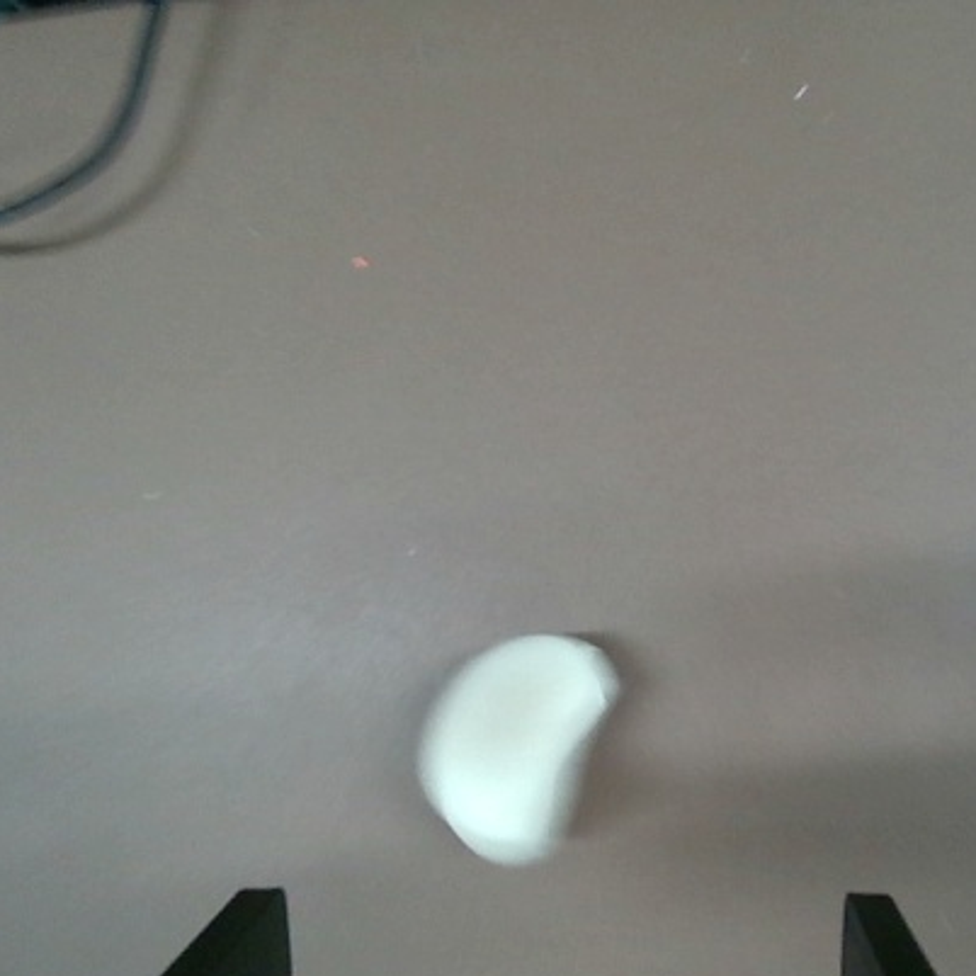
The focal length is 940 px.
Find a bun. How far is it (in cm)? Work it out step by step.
Position in the image: (515, 748)
Opposite edges: (465, 844), (561, 635)
Size in the image = sqrt((561 - 465)^2 + (844 - 635)^2) = 230 px
Physical size ≈ 7.3 cm
Distance = focal length * physical size / size in the image = 940 * 7.3 / 230 = 29.8 cm
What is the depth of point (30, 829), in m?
0.306
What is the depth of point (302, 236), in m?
0.308
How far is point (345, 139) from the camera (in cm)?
30.9
